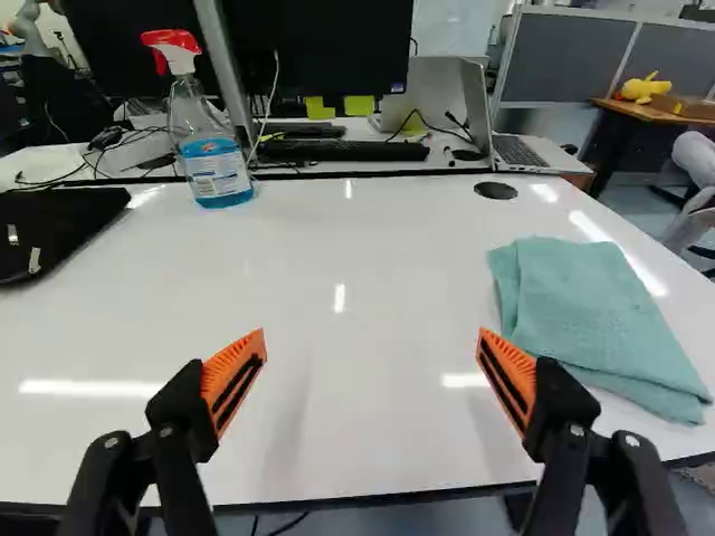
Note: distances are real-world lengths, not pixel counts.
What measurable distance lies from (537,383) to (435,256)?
290 millimetres

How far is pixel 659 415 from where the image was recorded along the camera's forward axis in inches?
8.69

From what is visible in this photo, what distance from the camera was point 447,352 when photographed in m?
0.270

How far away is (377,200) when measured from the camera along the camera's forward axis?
54.4cm

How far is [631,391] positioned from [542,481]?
0.761 feet

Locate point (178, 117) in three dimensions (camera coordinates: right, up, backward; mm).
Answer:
(-301, 254, -418)

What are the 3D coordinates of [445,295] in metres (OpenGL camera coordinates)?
(0.097, -0.022, -0.335)

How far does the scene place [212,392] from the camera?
123 millimetres

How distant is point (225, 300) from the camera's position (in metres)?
0.321

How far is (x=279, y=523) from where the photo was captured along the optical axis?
0.685 m

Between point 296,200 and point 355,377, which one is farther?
point 296,200

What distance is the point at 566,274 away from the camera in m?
0.340

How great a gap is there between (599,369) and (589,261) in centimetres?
18.5

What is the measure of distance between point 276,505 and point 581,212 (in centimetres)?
63.5

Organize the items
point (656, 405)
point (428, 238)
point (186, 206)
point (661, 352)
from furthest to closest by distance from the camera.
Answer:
point (186, 206)
point (428, 238)
point (661, 352)
point (656, 405)

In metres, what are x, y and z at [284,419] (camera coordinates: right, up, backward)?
(-0.068, -0.115, -0.217)

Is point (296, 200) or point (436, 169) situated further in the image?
point (436, 169)

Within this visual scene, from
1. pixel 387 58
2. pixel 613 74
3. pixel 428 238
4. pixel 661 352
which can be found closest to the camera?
pixel 661 352

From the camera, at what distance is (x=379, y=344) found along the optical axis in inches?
10.86

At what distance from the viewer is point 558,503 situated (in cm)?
8.1

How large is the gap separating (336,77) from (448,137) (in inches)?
16.14

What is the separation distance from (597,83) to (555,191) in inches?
85.92

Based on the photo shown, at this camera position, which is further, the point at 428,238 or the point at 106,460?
the point at 428,238
